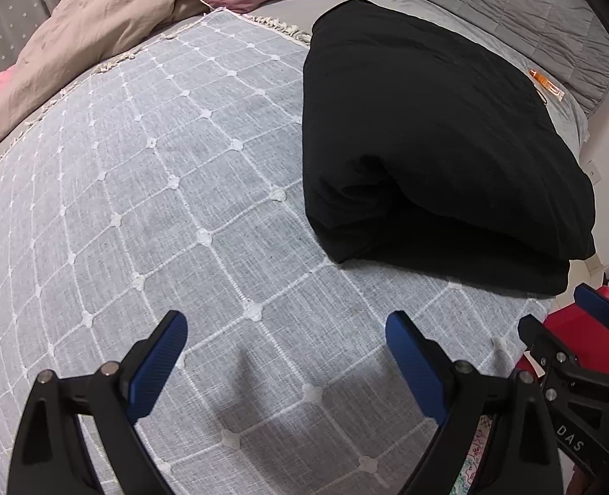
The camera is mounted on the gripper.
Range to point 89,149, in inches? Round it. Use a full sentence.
The z-distance from the camera to point 89,149 is 9 in.
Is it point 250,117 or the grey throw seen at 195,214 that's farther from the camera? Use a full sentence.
Out of point 250,117 and the grey throw seen at 195,214, the one further from the camera is point 250,117.
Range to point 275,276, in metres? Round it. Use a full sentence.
The depth of point 275,276 is 0.19 m.
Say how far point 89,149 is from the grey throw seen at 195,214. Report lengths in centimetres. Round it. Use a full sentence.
Point 89,149 and the grey throw seen at 195,214 are 21 cm apart.
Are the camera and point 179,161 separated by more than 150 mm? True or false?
True
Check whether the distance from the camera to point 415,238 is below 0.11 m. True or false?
False
